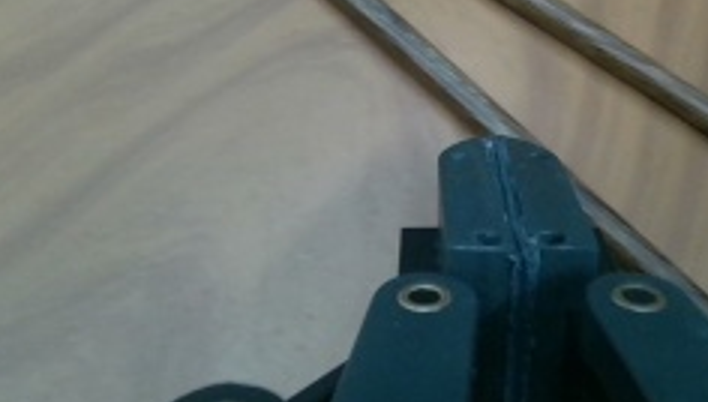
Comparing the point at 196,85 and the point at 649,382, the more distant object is the point at 196,85.
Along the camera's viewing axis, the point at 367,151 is 11.8 cm out.
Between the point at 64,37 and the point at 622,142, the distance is 10.9 cm.
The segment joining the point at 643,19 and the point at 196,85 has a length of 9.0 cm.
